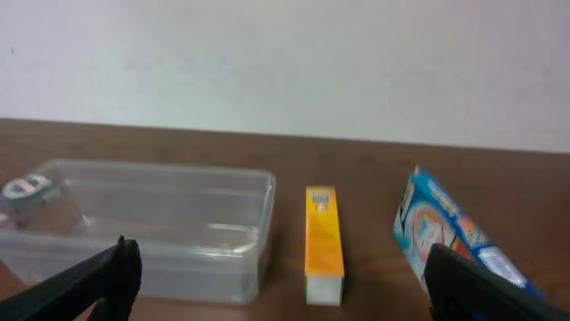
Work out how far pixel (x=435, y=108) is from the camera's viewpoint. Give it in centimeters. -> 56.7 cm or so.
yellow box visible? True or false? -> true
I want to know how far pixel (x=145, y=288) is from pixel (x=126, y=80). Give it in centimeters. -> Close to 48.6 cm.
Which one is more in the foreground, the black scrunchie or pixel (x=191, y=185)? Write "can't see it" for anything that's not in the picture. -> can't see it
